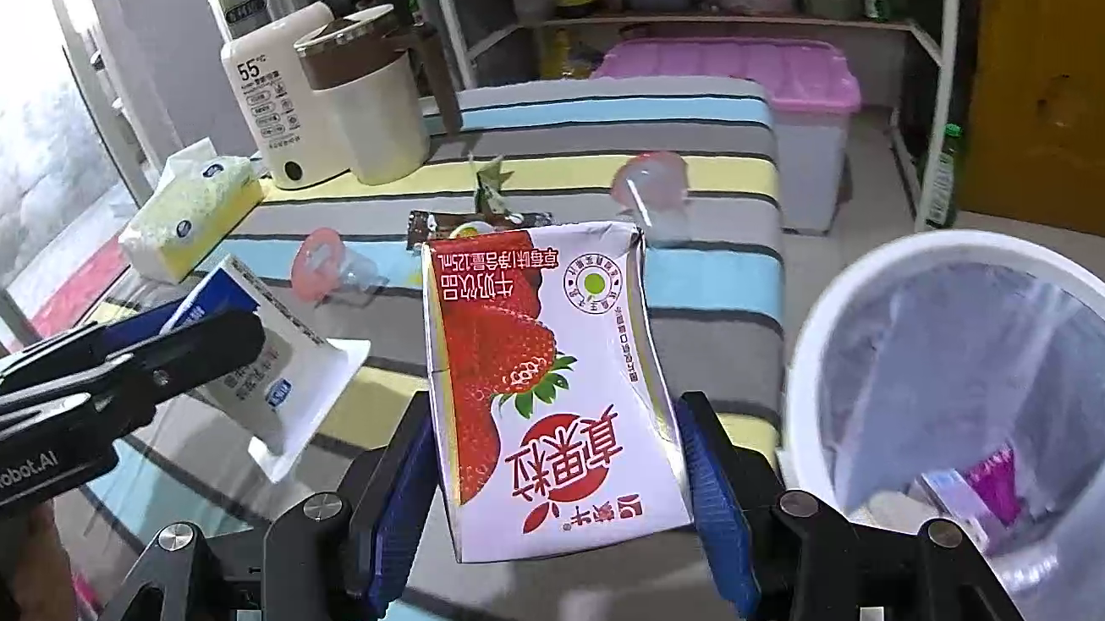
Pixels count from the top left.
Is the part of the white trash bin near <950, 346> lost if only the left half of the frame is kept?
Yes.
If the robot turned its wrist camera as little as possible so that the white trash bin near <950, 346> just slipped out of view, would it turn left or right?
Left.
